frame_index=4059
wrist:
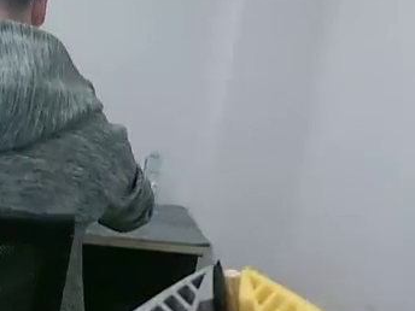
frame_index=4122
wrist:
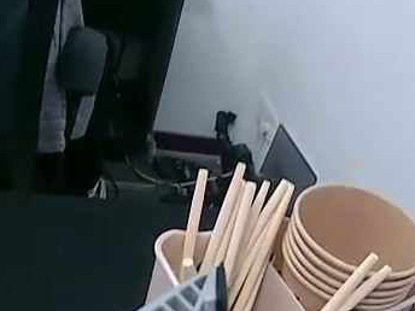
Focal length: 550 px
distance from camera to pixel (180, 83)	156 centimetres
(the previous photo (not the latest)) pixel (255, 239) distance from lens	143 centimetres
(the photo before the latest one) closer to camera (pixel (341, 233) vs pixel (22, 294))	pixel (22, 294)
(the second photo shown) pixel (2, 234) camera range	47 centimetres
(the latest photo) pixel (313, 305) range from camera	28 centimetres
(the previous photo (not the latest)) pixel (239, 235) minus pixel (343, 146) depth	37 centimetres
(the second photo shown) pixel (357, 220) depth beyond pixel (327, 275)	5 centimetres
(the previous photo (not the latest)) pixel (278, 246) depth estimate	134 centimetres
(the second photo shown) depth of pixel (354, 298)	26 centimetres
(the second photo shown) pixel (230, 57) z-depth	154 centimetres
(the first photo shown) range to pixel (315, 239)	120 centimetres
